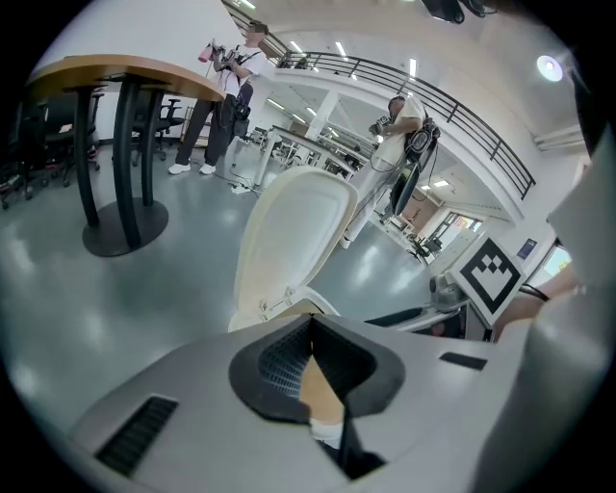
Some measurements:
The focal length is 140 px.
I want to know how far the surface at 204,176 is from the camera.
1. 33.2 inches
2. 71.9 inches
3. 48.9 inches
3
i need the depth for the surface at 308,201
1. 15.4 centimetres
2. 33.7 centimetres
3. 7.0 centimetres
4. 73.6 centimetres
1
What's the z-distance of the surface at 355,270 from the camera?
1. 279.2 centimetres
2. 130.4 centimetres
2
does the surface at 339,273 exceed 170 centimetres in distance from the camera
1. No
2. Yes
1
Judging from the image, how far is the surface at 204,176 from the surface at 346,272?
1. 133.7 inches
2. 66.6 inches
2
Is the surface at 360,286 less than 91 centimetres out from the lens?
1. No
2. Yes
1
